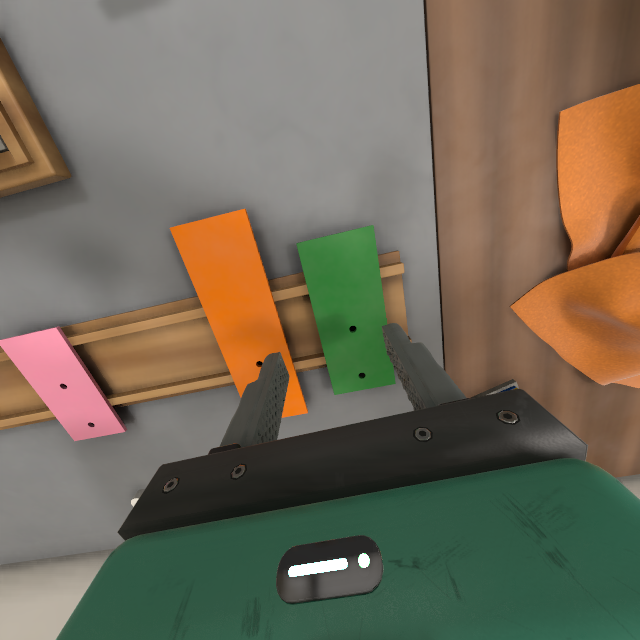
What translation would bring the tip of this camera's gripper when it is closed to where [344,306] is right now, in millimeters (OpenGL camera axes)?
(10, 31, -33)

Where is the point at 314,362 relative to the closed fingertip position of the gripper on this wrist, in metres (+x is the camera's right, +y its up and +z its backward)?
(-0.013, -0.016, -0.055)

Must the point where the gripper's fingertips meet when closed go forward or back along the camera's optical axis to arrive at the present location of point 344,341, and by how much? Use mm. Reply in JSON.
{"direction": "forward", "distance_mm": 45}

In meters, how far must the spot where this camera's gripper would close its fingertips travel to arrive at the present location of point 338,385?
0.071

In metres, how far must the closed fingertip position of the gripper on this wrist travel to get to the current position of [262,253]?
0.095

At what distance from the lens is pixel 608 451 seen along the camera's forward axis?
0.272 meters

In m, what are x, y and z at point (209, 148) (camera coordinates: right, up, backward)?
(-0.074, 0.115, -0.171)

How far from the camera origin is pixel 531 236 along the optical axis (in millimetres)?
191

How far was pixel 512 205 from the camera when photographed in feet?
0.602

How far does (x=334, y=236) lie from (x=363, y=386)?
12.9 cm

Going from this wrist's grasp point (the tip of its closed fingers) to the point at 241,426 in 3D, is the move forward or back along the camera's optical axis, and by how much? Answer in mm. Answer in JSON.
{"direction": "back", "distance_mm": 58}

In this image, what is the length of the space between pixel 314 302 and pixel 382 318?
5.5cm

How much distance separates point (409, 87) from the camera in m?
0.159

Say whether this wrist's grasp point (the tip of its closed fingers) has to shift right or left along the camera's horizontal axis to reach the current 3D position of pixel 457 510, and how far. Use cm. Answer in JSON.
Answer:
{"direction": "right", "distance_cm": 1.7}

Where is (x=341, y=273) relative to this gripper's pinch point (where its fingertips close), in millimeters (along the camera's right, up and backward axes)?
(7, 55, -24)

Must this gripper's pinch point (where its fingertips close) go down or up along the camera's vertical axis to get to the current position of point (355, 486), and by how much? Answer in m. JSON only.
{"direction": "down", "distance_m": 0.017}

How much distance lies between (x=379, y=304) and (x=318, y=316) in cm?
4.8

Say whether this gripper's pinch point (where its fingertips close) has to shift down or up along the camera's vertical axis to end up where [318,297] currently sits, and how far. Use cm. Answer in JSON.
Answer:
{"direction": "up", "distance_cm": 3.8}

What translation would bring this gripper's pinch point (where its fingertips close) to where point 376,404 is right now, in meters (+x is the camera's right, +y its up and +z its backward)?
(0.047, -0.062, -0.087)

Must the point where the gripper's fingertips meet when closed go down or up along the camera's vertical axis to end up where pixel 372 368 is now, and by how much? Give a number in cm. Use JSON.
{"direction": "down", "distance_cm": 2.1}
